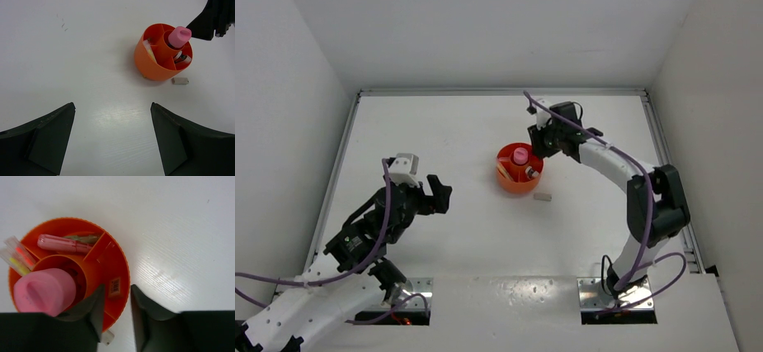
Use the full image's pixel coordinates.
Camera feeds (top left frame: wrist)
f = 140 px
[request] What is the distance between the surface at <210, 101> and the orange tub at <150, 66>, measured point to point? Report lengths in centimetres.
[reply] It's about 26.0 centimetres.
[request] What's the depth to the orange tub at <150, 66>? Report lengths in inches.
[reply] Approximately 14.4 inches.
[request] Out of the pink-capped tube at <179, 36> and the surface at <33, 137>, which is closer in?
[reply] Going with the surface at <33, 137>.
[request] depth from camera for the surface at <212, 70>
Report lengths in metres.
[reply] I'd say 0.512 metres.
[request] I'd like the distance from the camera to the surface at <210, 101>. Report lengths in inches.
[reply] Roughly 18.3 inches.
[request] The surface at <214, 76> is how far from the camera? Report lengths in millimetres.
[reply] Looks like 504 millimetres.
